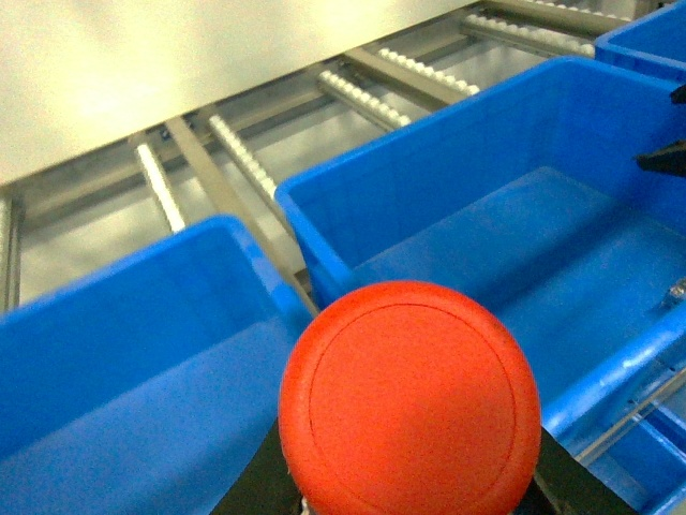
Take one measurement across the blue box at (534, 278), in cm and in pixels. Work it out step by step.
Real span ≈ 36.0 cm
Edges: (456, 105), (604, 432)
Span in the image = √((604 − 456)² + (432 − 105)²) = 359 px
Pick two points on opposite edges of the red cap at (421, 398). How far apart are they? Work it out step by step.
Real span ≈ 4.0 cm
Edges: (281, 398), (537, 398)
Span in the image = 537 − 281 = 256 px
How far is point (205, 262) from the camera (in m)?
0.427
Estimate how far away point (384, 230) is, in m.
0.541
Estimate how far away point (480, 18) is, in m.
1.145
